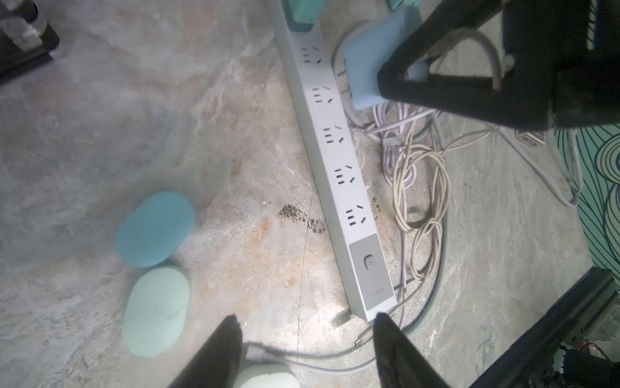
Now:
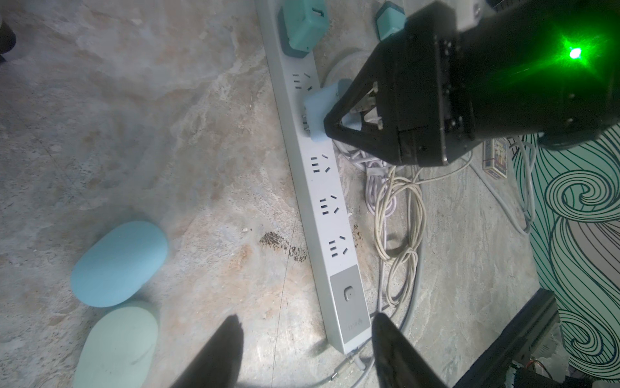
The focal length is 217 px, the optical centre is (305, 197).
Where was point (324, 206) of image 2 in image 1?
[339, 175]
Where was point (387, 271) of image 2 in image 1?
[410, 243]
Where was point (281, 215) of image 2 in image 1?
[298, 189]
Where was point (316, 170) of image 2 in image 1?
[329, 140]
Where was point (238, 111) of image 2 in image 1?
[252, 91]
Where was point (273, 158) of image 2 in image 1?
[287, 134]
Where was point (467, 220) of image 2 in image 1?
[499, 192]
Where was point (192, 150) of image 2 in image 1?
[212, 130]
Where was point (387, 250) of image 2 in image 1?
[409, 222]
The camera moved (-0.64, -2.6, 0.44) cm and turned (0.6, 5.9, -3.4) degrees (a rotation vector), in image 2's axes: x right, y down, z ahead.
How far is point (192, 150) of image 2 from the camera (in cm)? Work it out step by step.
Same point in image 1: (212, 130)
Lens distortion: small
Corrected for the turn = (212, 130) rotated by (-0.6, -5.9, 3.4) degrees = (189, 123)
Shift in y = 123 - 150 = -27 px
Pixels from centre = 123 - 197 = -74 px
Depth = (focal length * move down - pixels from centre * move ahead) / shift = (217 * (-2.6) - (-74) * 0.44) / (-27) = (-564.2 - (-32.56)) / (-27) = -531.64 / (-27) = 19.7 cm
